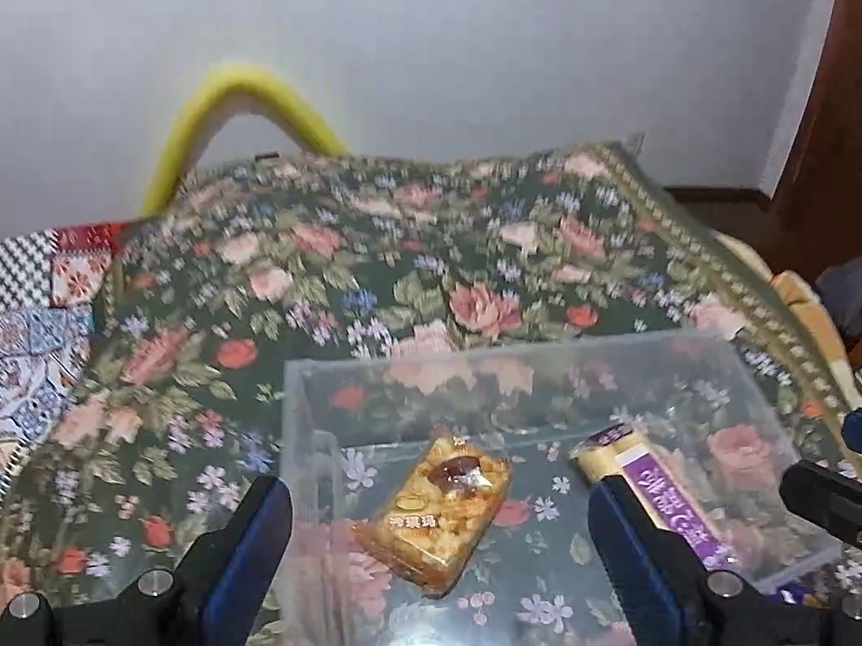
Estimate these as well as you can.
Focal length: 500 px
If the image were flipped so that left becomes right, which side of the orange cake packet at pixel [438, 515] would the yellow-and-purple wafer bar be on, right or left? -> left
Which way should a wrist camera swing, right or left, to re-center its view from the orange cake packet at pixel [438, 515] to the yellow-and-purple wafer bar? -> right
